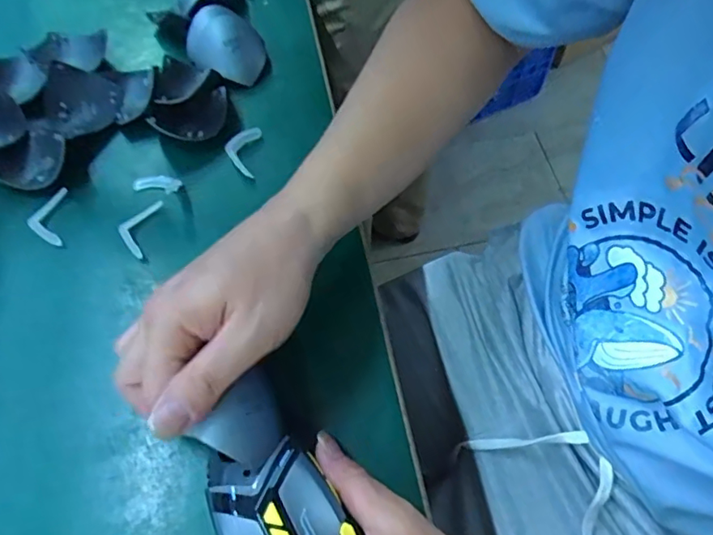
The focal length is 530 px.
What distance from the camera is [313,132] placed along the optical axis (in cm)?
46.3

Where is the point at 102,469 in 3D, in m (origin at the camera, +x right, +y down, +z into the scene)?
(-0.147, 0.118, 0.314)

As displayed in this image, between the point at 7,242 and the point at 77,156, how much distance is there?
0.273 ft

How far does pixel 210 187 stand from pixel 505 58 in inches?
9.21

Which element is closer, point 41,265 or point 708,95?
point 708,95

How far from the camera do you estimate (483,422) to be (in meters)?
0.444

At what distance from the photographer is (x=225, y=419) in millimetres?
268

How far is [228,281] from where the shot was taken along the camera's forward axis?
10.70 inches

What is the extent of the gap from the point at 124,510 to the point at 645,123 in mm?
361

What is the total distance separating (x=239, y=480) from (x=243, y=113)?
0.295 m

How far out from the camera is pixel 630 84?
279 mm

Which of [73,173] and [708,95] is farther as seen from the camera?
[73,173]

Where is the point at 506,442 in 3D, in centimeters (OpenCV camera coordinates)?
(12.1, 14.1, 41.6)

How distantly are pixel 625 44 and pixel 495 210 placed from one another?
3.193ft

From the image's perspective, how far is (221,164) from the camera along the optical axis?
422mm

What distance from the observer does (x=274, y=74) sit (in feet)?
1.567

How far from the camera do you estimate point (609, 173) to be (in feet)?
1.048

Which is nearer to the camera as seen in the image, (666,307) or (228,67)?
(666,307)

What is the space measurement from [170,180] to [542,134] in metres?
1.062

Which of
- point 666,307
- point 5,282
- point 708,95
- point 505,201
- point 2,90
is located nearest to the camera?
point 708,95

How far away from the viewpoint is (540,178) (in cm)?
126.4

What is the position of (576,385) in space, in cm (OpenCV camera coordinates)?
(15.9, 8.5, 37.2)

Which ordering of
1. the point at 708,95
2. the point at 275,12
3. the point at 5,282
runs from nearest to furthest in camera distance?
1. the point at 708,95
2. the point at 5,282
3. the point at 275,12
